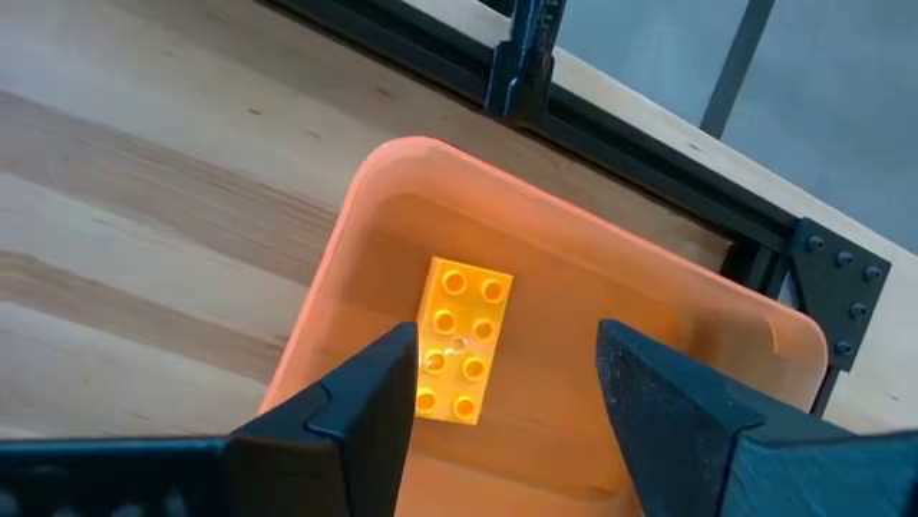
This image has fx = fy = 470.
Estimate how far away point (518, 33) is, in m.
0.18
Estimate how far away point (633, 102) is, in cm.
22.0
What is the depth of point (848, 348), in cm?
23.2
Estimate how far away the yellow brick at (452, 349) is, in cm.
18.7
